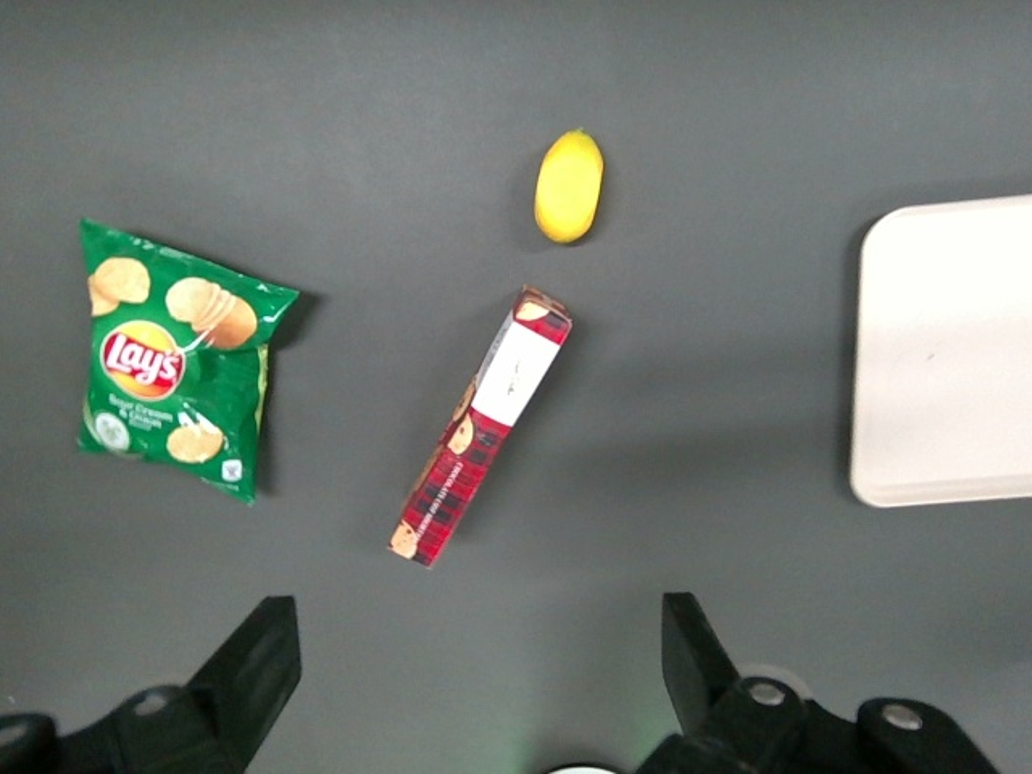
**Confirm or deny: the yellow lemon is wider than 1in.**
yes

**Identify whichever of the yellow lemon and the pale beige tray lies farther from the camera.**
the pale beige tray

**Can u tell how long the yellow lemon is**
3.4in

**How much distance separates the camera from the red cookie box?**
19.3in

